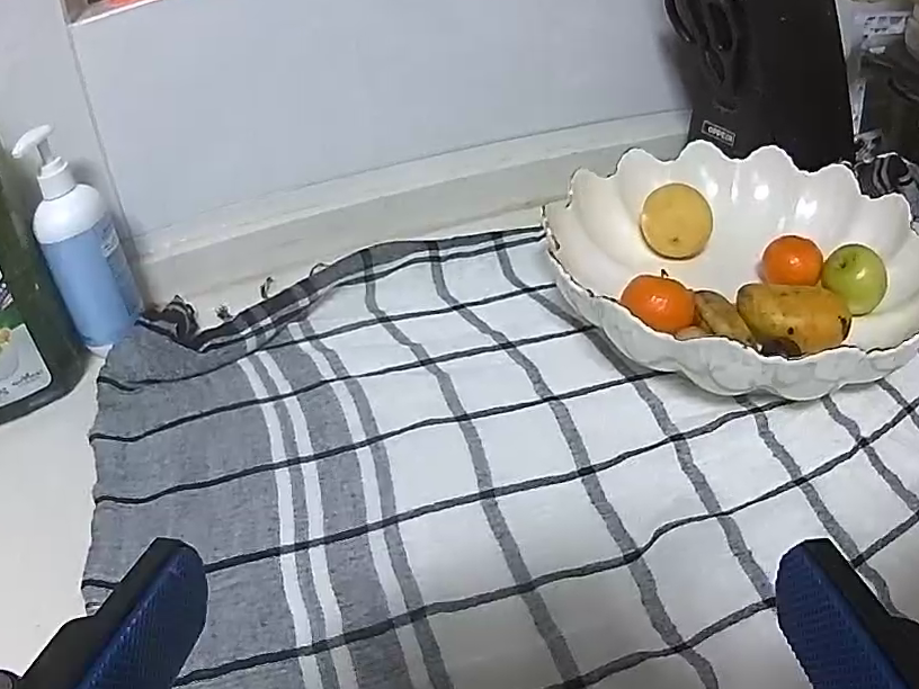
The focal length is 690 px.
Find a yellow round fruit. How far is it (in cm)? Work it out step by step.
Location: (677, 218)
Edge pixels: (642, 207), (711, 235)
Apparent span = sqrt((711 - 642)**2 + (235 - 207)**2) = 74 px
Real span ~ 5.6 cm
Depth = focal length * real span / apparent span = 690 * 5.6 / 74 = 52.2 cm
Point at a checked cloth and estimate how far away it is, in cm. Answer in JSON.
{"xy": [500, 538], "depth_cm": 34.2}
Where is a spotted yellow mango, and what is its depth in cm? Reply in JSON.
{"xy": [791, 311], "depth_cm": 40.3}
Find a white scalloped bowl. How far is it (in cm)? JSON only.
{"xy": [904, 248], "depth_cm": 44.4}
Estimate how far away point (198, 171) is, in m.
0.515
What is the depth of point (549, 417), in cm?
40.8
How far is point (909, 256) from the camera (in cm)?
43.7
